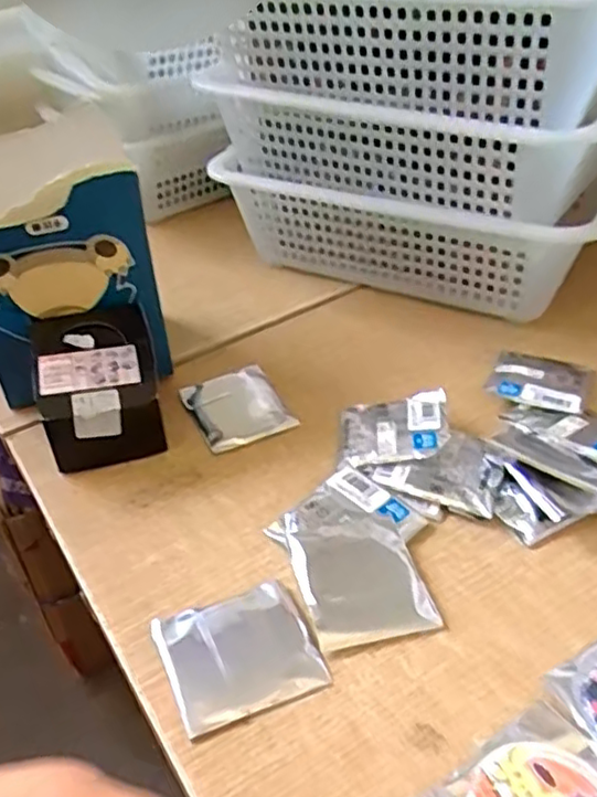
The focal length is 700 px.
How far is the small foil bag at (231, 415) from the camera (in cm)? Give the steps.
Opposite edges: (178, 392), (299, 424)
True span ~ 9.5 cm
Span in pixels = sqrt((299 - 178)**2 + (424 - 392)**2) = 125 px
Distance from the camera = focal length * true span / span in pixels = 700 * 9.5 / 125 = 53.2 cm
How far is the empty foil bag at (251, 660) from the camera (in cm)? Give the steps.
Opposite edges: (169, 684), (308, 627)
True span ~ 8.1 cm
Span in pixels = sqrt((308 - 169)**2 + (684 - 627)**2) = 150 px
Distance from the camera = focal length * true span / span in pixels = 700 * 8.1 / 150 = 37.8 cm
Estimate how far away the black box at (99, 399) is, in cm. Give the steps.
Opposite edges: (83, 312), (112, 465)
True span ~ 11.3 cm
Span in pixels = sqrt((112 - 83)**2 + (465 - 312)**2) = 156 px
Distance from the camera = focal length * true span / span in pixels = 700 * 11.3 / 156 = 50.7 cm
